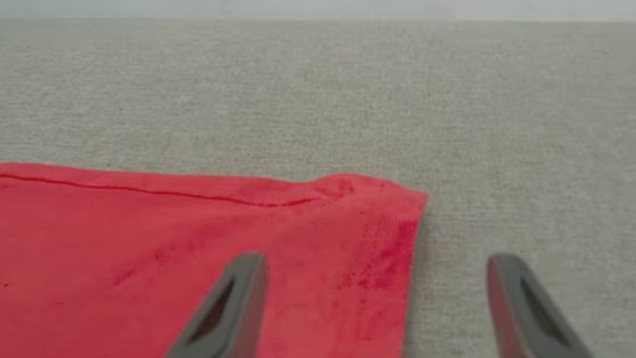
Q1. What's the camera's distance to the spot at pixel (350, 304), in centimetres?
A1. The spot at pixel (350, 304) sits about 17.3 cm away.

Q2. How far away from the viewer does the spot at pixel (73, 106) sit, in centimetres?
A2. Its depth is about 29.0 cm.

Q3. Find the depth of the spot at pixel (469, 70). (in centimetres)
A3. Roughly 29.8 cm from the viewpoint.

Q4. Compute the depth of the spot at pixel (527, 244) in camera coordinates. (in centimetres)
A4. Roughly 19.5 cm.

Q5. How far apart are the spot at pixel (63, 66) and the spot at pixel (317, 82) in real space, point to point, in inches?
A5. I'd say 5.8 in.

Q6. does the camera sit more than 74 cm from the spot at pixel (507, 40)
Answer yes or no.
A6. No

